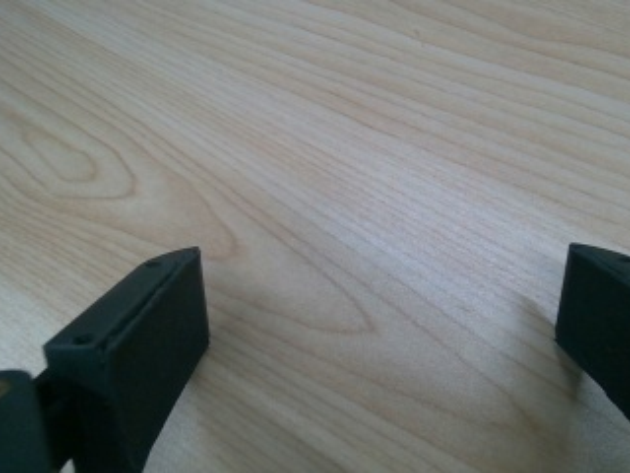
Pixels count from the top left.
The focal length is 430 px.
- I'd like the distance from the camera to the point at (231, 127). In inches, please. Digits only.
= 5.2
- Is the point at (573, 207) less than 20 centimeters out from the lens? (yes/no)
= yes
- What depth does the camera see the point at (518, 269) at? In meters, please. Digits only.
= 0.104
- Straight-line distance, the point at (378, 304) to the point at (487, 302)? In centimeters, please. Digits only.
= 2.6
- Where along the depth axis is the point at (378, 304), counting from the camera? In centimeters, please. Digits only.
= 10.2
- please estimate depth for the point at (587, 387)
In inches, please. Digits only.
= 3.5
